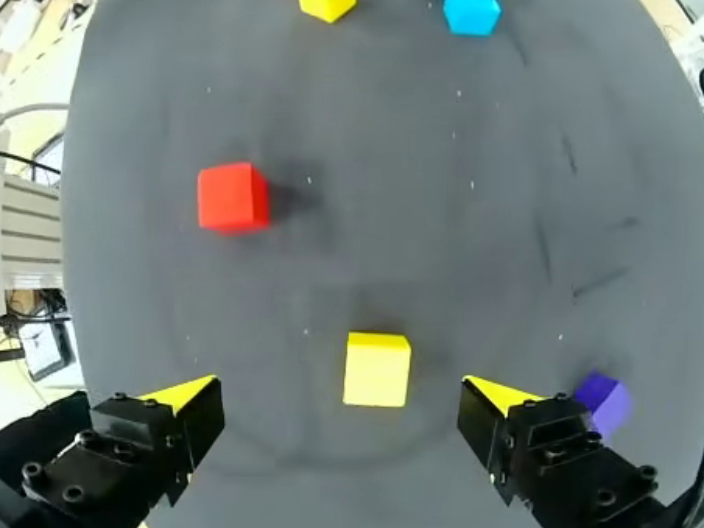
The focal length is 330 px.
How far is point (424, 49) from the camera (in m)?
0.19
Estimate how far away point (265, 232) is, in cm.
18.2
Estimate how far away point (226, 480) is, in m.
0.18
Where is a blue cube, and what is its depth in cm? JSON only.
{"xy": [472, 11], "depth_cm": 16.3}
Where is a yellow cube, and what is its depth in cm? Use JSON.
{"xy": [379, 359], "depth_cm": 14.7}
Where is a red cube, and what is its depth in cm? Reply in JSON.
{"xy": [234, 206], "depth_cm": 15.3}
